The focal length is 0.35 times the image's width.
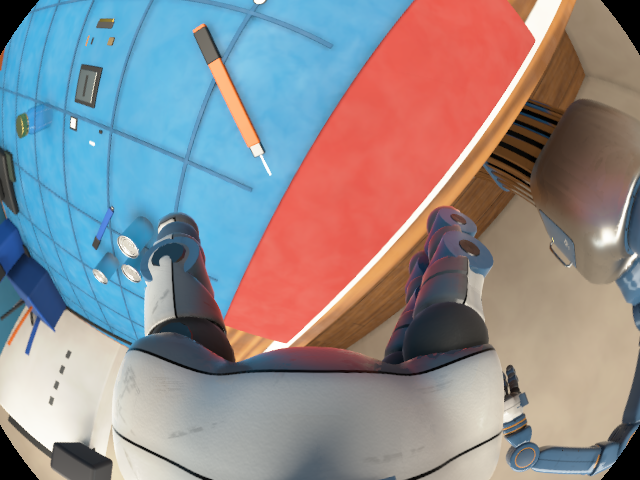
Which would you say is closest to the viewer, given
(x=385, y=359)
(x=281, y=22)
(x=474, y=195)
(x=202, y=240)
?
(x=385, y=359)

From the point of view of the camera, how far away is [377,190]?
274 millimetres

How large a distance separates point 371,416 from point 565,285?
1463mm

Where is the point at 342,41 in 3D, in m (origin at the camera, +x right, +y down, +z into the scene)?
(0.024, -0.211, 0.170)

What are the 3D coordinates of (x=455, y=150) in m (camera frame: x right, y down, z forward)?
(0.177, -0.117, 0.237)

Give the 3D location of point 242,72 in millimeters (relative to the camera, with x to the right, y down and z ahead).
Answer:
(-85, -184, 186)

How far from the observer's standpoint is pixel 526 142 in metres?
0.35

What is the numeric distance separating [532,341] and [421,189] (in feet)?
4.16

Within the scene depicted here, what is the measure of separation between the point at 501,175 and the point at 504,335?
0.98 m

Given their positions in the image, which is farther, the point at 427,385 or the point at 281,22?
the point at 281,22

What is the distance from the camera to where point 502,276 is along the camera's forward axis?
106.9 cm

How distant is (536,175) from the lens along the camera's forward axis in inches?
11.90

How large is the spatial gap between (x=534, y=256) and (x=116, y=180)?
1749mm

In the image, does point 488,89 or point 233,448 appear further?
point 488,89

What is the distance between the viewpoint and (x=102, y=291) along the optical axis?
41.8 cm

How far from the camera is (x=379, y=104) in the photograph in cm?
20.8

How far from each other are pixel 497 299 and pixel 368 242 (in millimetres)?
1313

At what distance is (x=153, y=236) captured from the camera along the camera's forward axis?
1.026ft

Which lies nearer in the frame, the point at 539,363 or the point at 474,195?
the point at 539,363

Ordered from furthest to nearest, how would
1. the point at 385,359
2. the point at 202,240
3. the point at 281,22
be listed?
the point at 202,240, the point at 281,22, the point at 385,359

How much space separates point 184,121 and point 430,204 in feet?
1.17

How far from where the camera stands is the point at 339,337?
2.06 m

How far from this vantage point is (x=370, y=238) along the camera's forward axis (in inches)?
12.61
